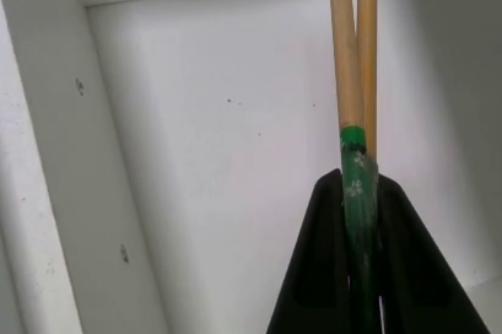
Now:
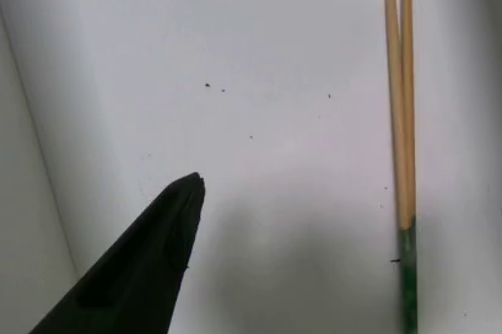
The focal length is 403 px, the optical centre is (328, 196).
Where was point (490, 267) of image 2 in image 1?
[446, 229]
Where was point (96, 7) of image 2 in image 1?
[159, 60]
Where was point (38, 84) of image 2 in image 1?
[123, 110]
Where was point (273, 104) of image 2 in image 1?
[276, 116]
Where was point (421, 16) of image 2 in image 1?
[379, 51]
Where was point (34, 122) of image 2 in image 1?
[120, 134]
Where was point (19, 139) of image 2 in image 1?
[112, 143]
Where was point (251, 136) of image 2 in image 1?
[262, 139]
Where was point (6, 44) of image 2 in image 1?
[104, 87]
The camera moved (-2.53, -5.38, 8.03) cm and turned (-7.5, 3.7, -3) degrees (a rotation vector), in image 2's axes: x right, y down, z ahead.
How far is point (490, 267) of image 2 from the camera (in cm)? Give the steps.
Match in image 1: (446, 229)
Lens distortion: small
Without the rotation = (446, 229) rotated by (7.5, -3.7, 3) degrees = (417, 181)
Parallax in y = 181 - 267 = -86 px
Pixels from centre = 181 - 196 = -15 px
Depth = (focal length * move down - pixels from centre * move ahead) / parallax = (403 * (-5.38) - (-15) * 8.03) / (-86) = (-2168.14 - (-120.45)) / (-86) = -2047.69 / (-86) = 23.8 cm
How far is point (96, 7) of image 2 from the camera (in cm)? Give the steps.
Match in image 1: (159, 60)
Lens distortion: small
Without the rotation = (159, 60) rotated by (7.5, -3.7, 3) degrees = (126, -18)
Parallax in x = 126 - 96 = 30 px
Pixels from centre = 126 - 328 = -202 px
Depth = (focal length * move right - pixels from centre * move ahead) / parallax = (403 * (-2.53) - (-202) * 8.03) / 30 = (-1019.59 - (-1622.06)) / 30 = 602.47 / 30 = 20.1 cm
